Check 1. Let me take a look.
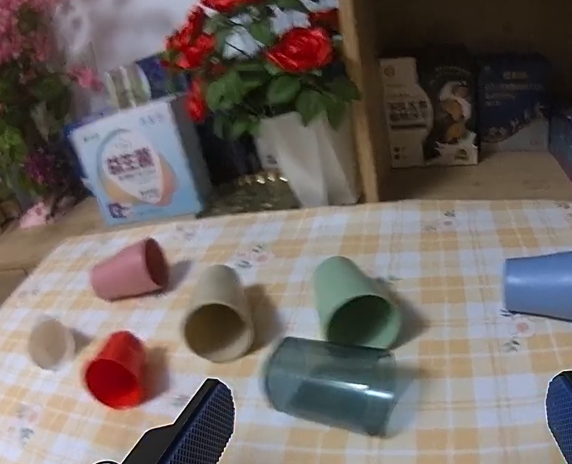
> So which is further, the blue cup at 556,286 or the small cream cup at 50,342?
That's the small cream cup.
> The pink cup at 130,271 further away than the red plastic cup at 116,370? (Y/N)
Y
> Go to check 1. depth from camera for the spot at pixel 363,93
It's roughly 57.1 cm from the lens.
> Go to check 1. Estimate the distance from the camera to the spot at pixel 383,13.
I'd say 80.2 cm.
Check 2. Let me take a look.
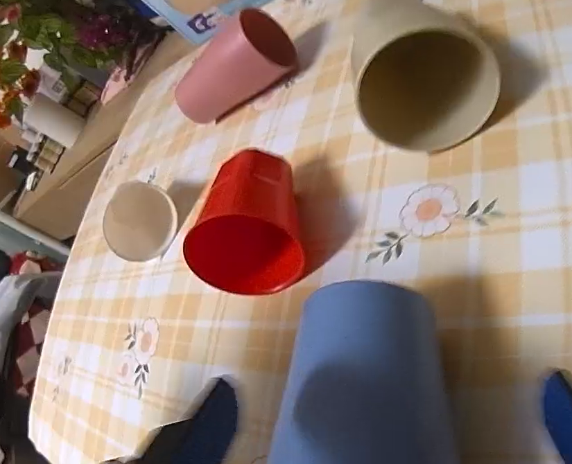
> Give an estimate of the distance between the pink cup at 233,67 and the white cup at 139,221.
Best guess: 14.8 cm.
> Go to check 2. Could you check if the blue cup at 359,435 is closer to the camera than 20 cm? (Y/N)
Y
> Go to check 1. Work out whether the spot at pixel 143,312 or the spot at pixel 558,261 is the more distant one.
The spot at pixel 143,312 is farther.
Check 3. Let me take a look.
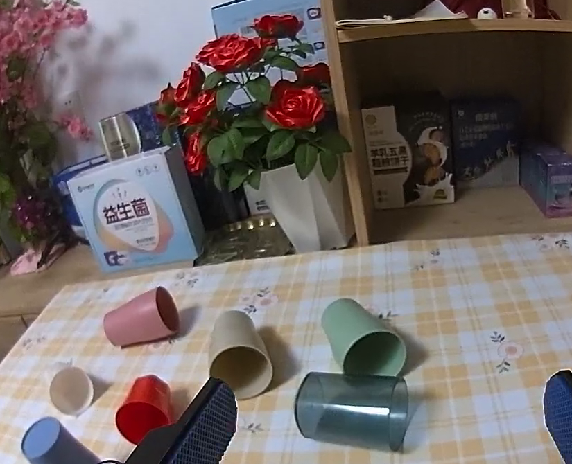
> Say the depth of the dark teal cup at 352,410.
34.0 cm or so.
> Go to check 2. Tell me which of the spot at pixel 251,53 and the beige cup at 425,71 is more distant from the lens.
The farther one is the spot at pixel 251,53.
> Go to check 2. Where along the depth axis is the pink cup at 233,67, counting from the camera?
About 34.1 cm.
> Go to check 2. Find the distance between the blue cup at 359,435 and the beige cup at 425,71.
roughly 20.5 cm
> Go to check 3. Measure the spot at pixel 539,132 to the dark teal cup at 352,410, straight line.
Estimated: 81.7 cm.
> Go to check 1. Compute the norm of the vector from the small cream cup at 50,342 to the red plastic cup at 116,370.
Estimated: 14.1 cm.
